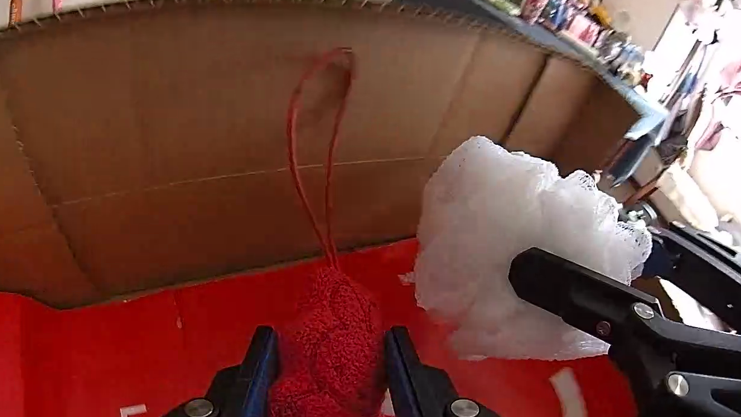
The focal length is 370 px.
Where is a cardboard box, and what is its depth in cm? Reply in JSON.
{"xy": [187, 141], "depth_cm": 10.9}
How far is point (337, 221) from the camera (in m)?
0.180
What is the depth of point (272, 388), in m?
0.099
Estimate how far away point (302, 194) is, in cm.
15.2
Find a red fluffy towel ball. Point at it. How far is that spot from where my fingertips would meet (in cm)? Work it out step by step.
Where the fingertips would meet: pixel (328, 340), depth ≈ 13.1 cm
Red fluffy towel ball: pixel (326, 382), depth ≈ 9.6 cm
Forward = object depth - fingertip depth = 9.6 - 13.1 = -3.5 cm
Right of the fingertips ≈ 0.0 cm
Down from the fingertips ≈ 0.3 cm
Straight-line distance = sqrt(forward^2 + right^2 + down^2) = sqrt((-3.5)^2 + 0.0^2 + 0.3^2) = 3.5 cm
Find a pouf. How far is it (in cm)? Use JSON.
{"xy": [508, 250], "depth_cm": 11.2}
